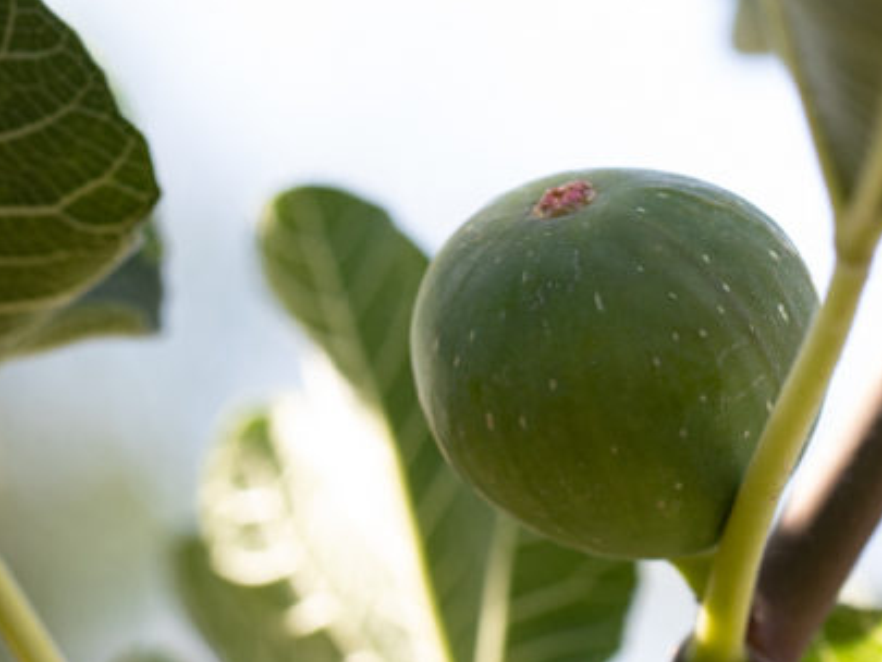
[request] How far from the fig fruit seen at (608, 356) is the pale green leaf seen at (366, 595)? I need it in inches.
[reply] 5.4 in.
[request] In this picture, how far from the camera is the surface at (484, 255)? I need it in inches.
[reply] 14.1 in.
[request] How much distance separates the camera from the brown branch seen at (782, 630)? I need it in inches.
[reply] 14.7 in.
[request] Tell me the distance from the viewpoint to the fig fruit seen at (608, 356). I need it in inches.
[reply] 13.8 in.
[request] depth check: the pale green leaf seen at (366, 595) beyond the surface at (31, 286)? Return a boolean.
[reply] True
